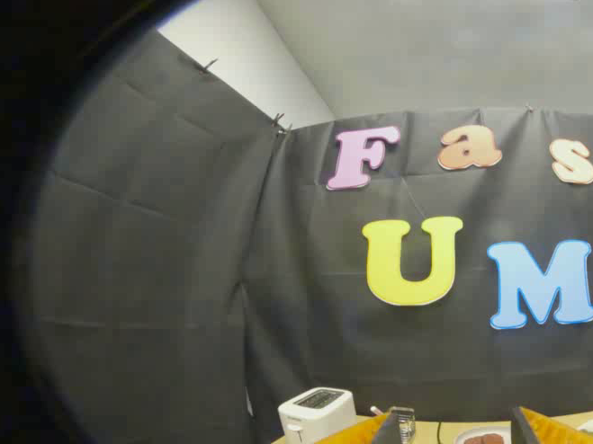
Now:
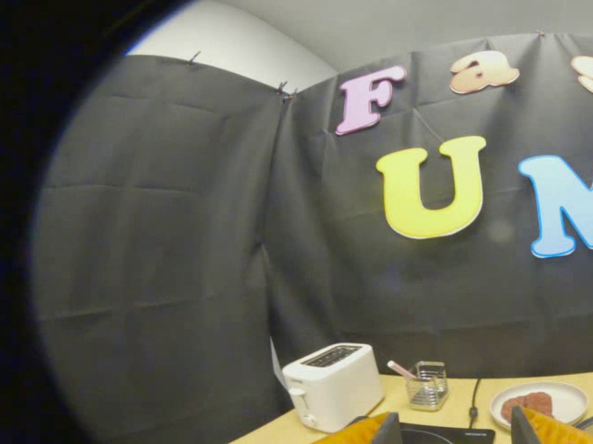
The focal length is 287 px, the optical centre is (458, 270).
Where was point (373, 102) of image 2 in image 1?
[366, 163]
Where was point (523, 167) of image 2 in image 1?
[491, 251]
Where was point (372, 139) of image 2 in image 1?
[360, 201]
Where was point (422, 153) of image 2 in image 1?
[405, 226]
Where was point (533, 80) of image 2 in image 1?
[513, 161]
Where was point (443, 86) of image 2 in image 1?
[431, 158]
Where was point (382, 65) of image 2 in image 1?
[379, 121]
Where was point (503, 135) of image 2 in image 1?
[479, 215]
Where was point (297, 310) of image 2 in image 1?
[272, 352]
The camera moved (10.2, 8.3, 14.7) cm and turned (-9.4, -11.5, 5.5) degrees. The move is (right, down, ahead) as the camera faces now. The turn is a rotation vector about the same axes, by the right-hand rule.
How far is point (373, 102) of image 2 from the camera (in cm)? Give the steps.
In image 1: (366, 163)
Lens distortion: too large to triangulate
Depth ≈ 93.0 cm
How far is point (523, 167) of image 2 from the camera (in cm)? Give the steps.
In image 1: (491, 251)
Lens distortion: too large to triangulate
Depth ≈ 77.3 cm
